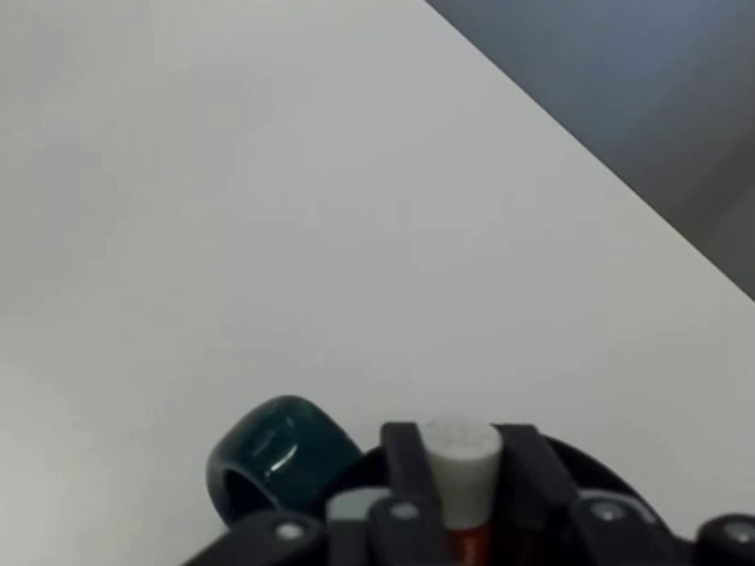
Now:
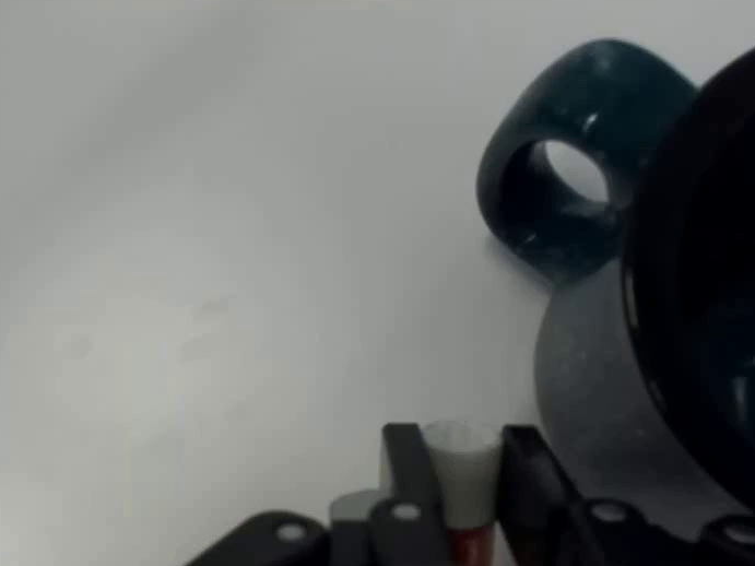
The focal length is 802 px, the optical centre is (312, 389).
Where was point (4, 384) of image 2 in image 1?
out of view
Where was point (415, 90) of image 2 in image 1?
[187, 375]
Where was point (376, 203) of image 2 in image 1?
[130, 472]
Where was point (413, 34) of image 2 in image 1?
[194, 326]
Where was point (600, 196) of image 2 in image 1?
hidden
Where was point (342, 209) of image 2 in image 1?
[98, 473]
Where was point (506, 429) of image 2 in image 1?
on the gripper
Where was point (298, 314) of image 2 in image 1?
out of view
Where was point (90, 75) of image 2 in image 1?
out of view
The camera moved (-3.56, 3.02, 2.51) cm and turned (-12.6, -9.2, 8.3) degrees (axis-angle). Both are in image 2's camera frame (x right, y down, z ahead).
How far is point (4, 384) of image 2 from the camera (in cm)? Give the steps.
In image 1: out of view, so can't triangulate
Depth by eye ~ 23.8 cm
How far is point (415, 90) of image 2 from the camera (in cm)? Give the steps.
In image 1: (187, 375)
Lens distortion: small
Corrected for the turn = (187, 375) rotated by (12.6, 9.2, -8.3) degrees = (302, 206)
Shift in y = 206 - 90 = 116 px
Pixels from centre = 206 - 389 = -183 px
Depth = (focal length * move down - pixels from centre * move ahead) / shift = (802 * 3.02 - (-183) * 2.51) / 116 = (2422.04 - (-459.33)) / 116 = 2881.37 / 116 = 24.8 cm
